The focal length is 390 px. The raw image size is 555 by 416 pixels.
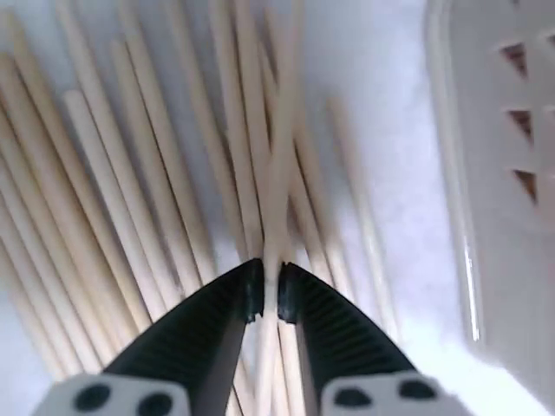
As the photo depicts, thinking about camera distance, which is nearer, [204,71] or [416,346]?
[204,71]

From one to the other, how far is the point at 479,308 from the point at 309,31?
0.442 feet

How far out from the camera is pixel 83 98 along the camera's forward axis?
0.126 meters

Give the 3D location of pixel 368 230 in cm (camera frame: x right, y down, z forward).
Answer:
(3.8, 1.2, 15.6)

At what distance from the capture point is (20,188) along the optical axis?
129 mm

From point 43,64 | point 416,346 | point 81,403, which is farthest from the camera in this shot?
point 416,346

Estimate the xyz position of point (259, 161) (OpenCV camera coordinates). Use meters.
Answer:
(-0.004, -0.014, 0.133)

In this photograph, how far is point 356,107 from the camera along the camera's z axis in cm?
14.5

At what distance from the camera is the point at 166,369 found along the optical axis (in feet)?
0.270

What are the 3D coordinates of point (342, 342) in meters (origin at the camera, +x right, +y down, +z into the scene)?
(0.016, 0.032, 0.090)

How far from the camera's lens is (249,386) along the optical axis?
151 mm

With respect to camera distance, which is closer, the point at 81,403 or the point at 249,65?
the point at 81,403

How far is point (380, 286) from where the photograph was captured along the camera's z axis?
0.162 m

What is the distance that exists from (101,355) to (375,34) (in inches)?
6.10

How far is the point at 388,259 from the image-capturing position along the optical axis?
0.163 meters

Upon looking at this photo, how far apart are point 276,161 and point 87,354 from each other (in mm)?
101

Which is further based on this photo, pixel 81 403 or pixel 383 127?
pixel 383 127

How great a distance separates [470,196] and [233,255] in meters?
0.096

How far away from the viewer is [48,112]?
0.125m

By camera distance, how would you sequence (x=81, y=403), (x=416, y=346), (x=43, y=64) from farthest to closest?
(x=416, y=346)
(x=43, y=64)
(x=81, y=403)

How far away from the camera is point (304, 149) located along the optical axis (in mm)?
137

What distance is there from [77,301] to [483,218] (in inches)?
6.14

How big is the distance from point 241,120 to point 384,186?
0.205ft
